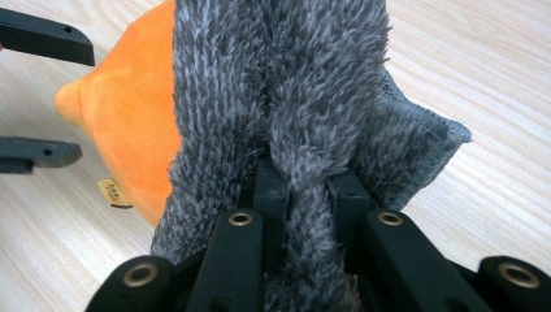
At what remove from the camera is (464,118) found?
0.199 meters

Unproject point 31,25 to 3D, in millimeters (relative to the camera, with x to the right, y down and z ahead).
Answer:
(-130, -70, 150)

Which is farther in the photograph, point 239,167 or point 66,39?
point 66,39

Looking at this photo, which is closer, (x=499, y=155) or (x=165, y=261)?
(x=165, y=261)

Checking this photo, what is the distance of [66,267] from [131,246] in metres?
0.042

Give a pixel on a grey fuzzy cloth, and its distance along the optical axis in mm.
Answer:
(306, 83), 84 mm

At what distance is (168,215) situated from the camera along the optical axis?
0.099 m

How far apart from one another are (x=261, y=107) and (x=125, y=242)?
150 millimetres

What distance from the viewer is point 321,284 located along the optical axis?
7.8 centimetres

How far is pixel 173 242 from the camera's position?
3.85 inches

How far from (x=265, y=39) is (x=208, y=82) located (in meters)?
0.022

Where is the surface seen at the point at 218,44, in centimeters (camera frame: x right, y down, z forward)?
(-1.6, -3.3, 8.2)

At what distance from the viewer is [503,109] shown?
20.0cm

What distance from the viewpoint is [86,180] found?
0.652 ft

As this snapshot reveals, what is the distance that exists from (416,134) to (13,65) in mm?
310

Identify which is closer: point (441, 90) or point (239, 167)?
point (239, 167)

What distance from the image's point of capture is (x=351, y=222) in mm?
78

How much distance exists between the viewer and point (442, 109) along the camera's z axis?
20.2 centimetres
